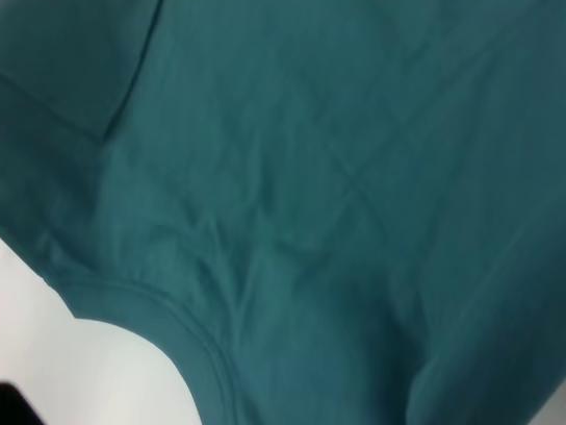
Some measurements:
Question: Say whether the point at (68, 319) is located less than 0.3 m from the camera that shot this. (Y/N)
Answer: N.

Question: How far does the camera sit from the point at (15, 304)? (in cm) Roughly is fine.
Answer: 46 cm from the camera.

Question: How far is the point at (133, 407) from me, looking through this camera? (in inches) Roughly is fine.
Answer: Estimated at 14 in.

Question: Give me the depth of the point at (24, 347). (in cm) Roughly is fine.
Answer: Somewhere near 44 cm.

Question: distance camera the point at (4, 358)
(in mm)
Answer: The depth is 451 mm.

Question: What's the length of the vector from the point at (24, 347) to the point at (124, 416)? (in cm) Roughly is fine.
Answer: Around 12 cm, point to point.

